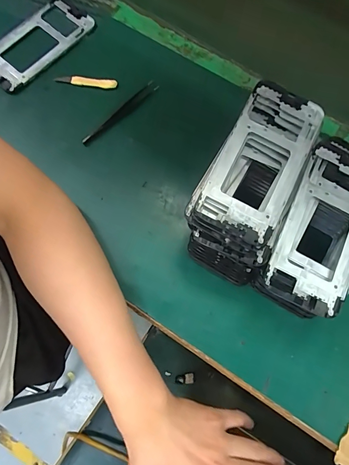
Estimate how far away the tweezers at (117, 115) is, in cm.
42.1
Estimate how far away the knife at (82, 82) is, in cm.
43.5
